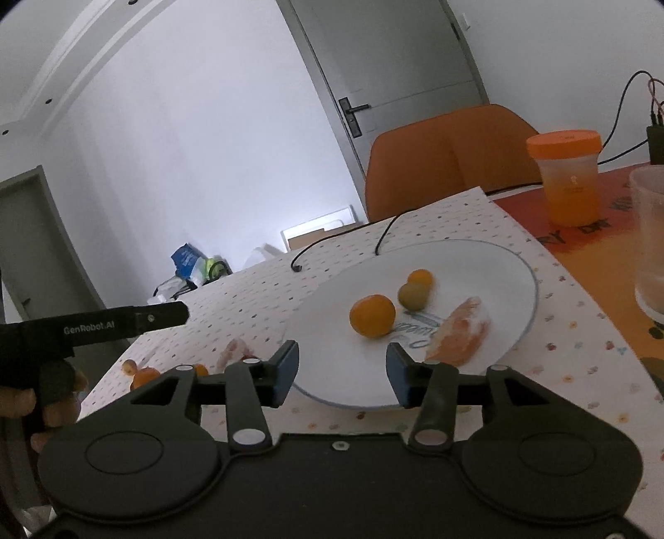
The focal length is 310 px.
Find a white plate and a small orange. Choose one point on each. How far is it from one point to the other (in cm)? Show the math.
White plate: at (342, 365), depth: about 24.0 cm
Small orange: at (372, 317), depth: about 24.8 cm
Gap in the image plane: about 4.5 cm
Depth gap = 24.8 - 24.0 = 0.8 cm
Distance = sqrt(gap in the image plane^2 + depth gap^2) = sqrt(4.5^2 + 0.8^2) = 4.6 cm
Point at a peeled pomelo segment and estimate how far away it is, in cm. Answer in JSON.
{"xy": [457, 339], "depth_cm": 19.5}
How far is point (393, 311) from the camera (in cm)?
25.5
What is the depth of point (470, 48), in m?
1.24
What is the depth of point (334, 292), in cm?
31.0
